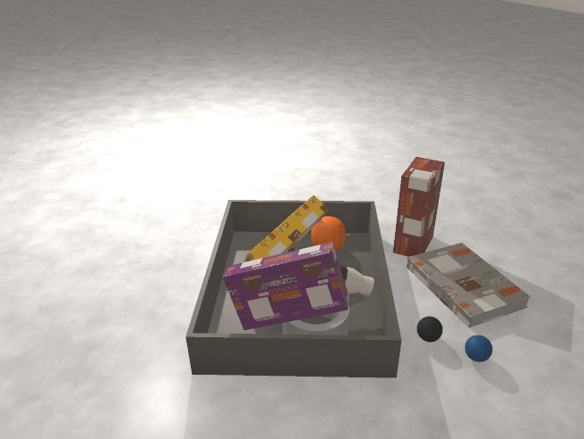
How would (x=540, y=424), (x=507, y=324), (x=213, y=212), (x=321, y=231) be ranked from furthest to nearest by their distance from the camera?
(x=213, y=212) → (x=321, y=231) → (x=507, y=324) → (x=540, y=424)

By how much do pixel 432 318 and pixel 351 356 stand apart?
0.156m

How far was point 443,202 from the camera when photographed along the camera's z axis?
3.882 feet

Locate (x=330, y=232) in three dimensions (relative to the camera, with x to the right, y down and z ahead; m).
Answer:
(0.073, 0.025, 0.962)

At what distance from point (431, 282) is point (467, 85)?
53.32 inches

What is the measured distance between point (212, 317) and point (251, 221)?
0.898 ft

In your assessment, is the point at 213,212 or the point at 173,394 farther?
the point at 213,212

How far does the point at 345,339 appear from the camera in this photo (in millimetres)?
698

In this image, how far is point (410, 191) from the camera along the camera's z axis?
92.9cm

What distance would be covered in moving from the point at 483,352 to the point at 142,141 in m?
1.159

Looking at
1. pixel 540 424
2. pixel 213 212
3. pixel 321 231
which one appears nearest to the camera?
pixel 540 424

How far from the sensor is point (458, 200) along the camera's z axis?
3.916 feet

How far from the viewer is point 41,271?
3.190 ft

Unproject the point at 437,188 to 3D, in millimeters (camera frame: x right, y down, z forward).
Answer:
(277, -59, 964)

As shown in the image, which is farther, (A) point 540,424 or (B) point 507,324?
(B) point 507,324

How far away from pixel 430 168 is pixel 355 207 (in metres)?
0.173

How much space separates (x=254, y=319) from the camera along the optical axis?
0.758 meters

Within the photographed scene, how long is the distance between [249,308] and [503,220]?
2.139 feet

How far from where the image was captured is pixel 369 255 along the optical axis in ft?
3.272

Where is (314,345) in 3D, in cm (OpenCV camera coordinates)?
(3.1, 17.7, 70.7)

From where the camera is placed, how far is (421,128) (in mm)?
1604

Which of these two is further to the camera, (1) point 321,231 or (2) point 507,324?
(1) point 321,231

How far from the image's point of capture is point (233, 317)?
0.848 metres
